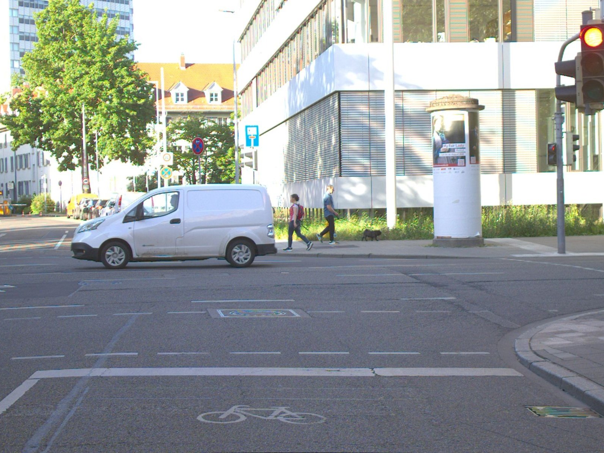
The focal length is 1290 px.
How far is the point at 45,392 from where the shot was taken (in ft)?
34.0

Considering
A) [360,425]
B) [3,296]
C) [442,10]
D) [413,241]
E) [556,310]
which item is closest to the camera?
[360,425]

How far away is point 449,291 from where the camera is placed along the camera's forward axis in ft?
65.4

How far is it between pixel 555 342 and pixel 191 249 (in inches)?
602

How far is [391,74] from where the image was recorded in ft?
154

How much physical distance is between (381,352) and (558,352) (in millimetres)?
1760

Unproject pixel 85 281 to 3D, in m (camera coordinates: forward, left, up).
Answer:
(23.49, 3.93, -0.99)

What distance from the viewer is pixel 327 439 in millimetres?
8417

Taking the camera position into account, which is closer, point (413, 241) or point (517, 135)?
point (413, 241)

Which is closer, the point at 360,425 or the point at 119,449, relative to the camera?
the point at 119,449

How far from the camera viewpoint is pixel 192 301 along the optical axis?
1875cm

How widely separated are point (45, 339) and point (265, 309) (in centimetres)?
378

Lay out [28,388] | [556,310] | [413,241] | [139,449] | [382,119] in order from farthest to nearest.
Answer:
[382,119]
[413,241]
[556,310]
[28,388]
[139,449]

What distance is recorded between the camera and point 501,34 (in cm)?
5210

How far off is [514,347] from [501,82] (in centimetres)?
3493

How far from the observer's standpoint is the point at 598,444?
843 cm

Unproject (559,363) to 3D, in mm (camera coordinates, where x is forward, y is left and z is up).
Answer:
(12003, -2389, -1259)

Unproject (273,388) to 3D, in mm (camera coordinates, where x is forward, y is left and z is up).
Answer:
(10551, 229, -1314)

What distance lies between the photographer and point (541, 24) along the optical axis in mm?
47766

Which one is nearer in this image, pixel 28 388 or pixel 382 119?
pixel 28 388

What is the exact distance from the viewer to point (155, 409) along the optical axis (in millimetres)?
9435

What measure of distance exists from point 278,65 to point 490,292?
5524 cm

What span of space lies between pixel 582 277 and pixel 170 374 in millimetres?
13103
